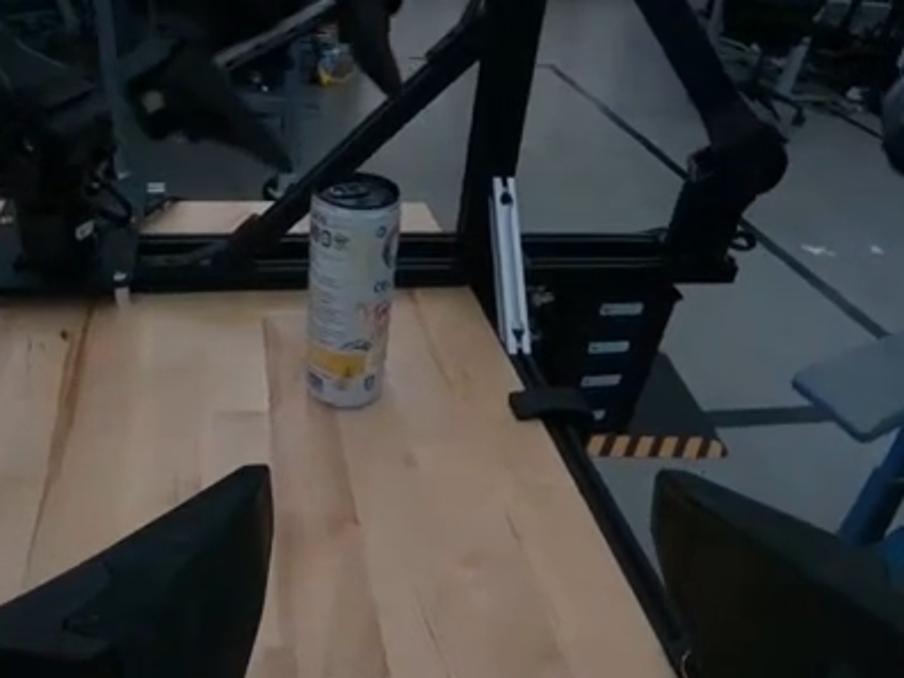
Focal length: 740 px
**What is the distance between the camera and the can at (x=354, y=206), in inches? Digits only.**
17.7

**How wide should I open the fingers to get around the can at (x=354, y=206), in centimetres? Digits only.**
5.4

